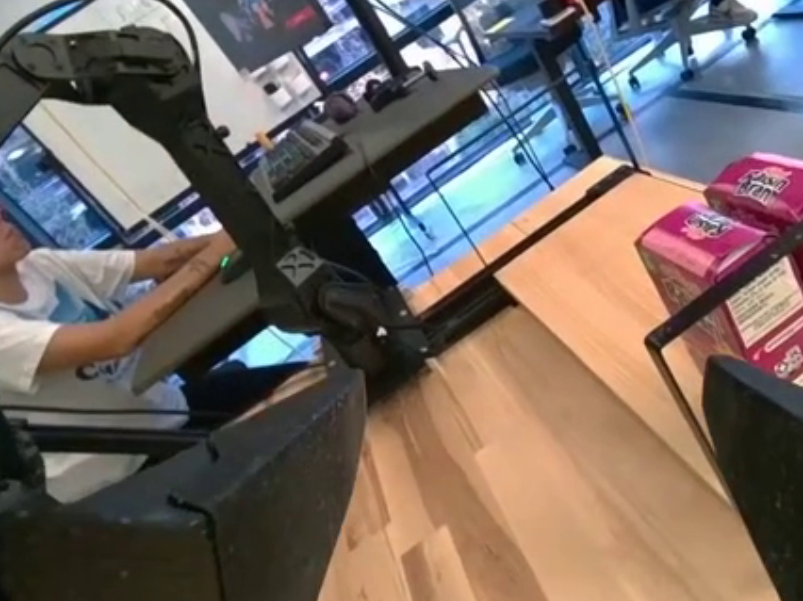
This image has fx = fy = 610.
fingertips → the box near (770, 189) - 0.247 m.
